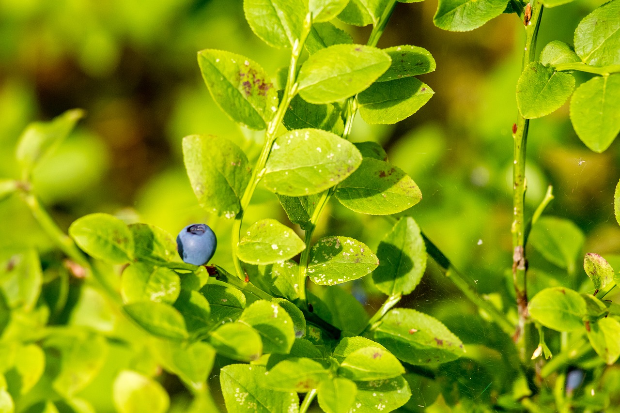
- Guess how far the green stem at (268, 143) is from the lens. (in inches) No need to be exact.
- 6 inches from the camera.
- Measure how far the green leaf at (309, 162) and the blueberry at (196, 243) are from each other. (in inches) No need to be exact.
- I get 1 inch.
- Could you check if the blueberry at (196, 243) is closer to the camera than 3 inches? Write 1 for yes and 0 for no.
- 0
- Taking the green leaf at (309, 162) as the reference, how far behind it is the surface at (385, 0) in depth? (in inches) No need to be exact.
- The gap is 1 inch.
